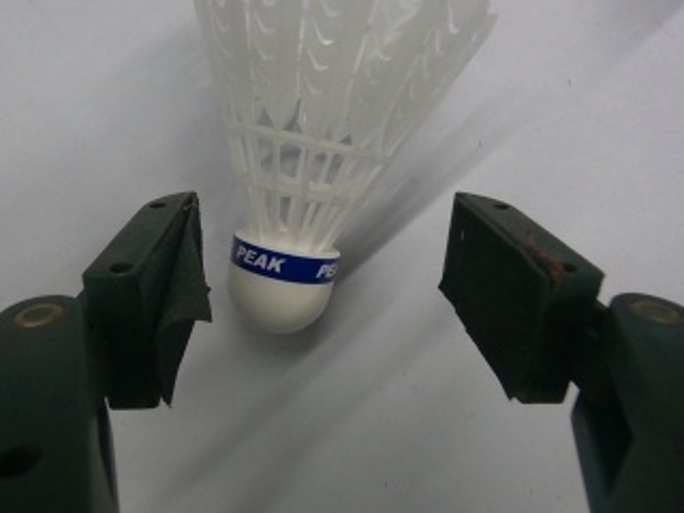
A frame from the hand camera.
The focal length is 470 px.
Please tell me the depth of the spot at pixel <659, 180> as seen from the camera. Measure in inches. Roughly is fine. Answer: 5
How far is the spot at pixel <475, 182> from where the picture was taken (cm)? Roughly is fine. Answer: 13
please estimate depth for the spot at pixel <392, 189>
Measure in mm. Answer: 129
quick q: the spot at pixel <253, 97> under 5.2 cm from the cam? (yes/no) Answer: No.
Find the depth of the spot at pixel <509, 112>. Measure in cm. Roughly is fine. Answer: 13
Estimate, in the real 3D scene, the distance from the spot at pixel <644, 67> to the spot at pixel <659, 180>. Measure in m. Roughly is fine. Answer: 0.03
